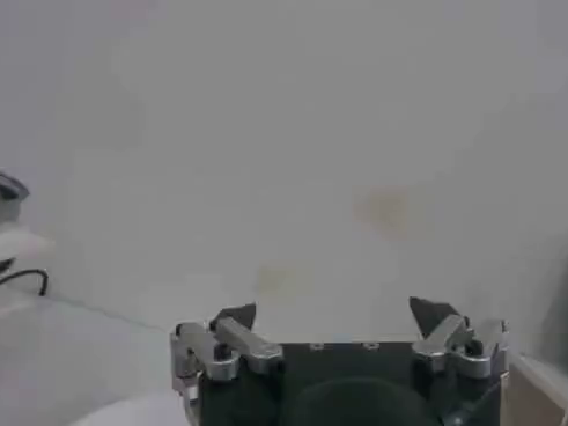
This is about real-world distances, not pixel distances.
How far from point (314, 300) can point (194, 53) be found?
447 millimetres

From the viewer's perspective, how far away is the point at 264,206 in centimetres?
63.2

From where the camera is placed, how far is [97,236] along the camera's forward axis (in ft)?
2.154

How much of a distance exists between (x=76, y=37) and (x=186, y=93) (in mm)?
199

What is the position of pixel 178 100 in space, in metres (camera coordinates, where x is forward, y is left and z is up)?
(0.628, 0.169, 0.182)

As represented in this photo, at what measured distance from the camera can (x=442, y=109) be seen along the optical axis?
1.957 feet

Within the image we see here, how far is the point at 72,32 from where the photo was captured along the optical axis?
63.8 cm

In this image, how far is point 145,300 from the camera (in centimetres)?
66.1

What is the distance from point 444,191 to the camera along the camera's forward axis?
61.0cm

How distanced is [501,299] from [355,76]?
1.489ft

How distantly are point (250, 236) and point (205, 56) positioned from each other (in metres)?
0.299

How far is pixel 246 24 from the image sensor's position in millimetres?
608

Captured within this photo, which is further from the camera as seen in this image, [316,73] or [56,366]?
[316,73]

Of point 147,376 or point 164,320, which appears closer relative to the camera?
point 147,376

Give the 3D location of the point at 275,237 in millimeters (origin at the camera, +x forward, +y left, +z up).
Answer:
(636, 12, -42)

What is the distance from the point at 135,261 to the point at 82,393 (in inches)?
9.15

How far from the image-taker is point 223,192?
0.636 metres

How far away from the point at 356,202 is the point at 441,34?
0.986ft

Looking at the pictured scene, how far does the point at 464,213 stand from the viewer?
612 millimetres

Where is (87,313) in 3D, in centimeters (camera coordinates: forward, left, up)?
(65.5, 32.7, -16.7)

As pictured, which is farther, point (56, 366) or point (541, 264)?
point (541, 264)
